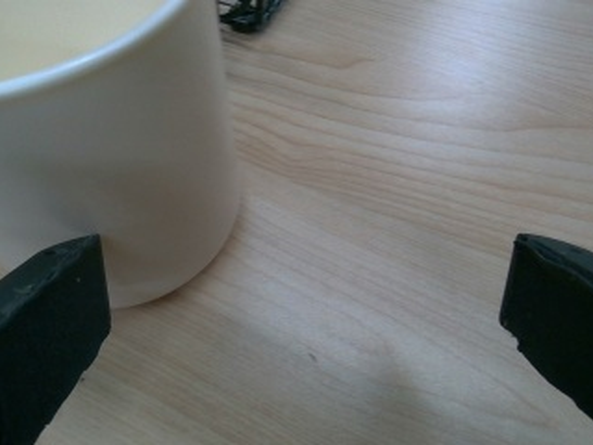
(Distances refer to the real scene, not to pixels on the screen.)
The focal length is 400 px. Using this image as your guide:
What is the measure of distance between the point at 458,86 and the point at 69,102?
0.18m

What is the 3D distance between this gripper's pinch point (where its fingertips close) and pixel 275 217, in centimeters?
4.3

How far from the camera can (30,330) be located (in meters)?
0.06

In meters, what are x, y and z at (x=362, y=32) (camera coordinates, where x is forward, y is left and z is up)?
(0.215, -0.034, 0.101)

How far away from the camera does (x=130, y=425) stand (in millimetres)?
115

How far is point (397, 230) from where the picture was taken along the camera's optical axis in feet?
0.51

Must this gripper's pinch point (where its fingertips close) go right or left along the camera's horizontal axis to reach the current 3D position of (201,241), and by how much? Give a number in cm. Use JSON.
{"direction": "left", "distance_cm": 3.2}

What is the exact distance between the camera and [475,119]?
0.611 ft

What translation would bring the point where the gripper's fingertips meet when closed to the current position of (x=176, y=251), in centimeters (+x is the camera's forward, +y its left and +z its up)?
(0.6, 3.7, -0.2)

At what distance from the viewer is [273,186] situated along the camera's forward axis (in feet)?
0.53

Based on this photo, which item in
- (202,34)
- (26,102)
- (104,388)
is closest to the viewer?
(26,102)

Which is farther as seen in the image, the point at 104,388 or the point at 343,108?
the point at 343,108

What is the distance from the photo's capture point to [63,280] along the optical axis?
68mm

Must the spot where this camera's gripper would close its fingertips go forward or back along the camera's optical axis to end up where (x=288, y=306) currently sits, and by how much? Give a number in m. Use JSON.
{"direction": "forward", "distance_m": 0.024}

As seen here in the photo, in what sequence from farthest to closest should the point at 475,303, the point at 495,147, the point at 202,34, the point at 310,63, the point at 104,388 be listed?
1. the point at 310,63
2. the point at 495,147
3. the point at 475,303
4. the point at 104,388
5. the point at 202,34

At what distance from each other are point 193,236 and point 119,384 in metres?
0.05

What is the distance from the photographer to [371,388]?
12.5 centimetres

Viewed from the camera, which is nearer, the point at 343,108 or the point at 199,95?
the point at 199,95

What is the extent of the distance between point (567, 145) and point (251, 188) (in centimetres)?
13.8

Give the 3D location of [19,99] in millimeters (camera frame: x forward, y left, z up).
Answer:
(62, 45, 20)

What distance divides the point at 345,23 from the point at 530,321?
18.8 cm

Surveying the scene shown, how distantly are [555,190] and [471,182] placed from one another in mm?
33

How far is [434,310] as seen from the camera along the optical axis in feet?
0.46

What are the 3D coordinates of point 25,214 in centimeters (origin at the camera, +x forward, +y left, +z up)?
(8.3, 5.9, 0.2)

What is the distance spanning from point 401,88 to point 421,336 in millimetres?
118

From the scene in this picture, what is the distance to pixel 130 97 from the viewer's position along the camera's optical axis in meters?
0.07

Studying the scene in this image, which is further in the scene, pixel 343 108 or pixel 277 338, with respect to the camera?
pixel 343 108
